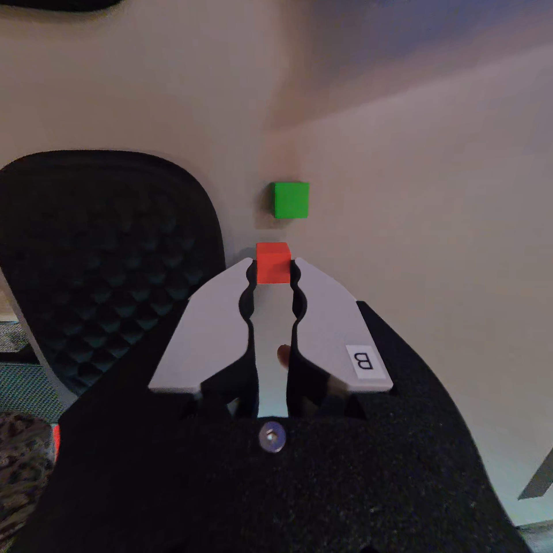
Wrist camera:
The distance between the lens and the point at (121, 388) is six centimetres.
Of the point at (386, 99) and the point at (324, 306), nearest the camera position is the point at (324, 306).
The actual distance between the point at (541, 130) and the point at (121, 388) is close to twenty-seven centimetres.
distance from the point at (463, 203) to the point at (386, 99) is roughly nine centimetres
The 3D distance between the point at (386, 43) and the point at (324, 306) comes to fifteen centimetres.
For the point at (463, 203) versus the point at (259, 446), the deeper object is the point at (463, 203).
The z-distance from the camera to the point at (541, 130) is sixteen centimetres.
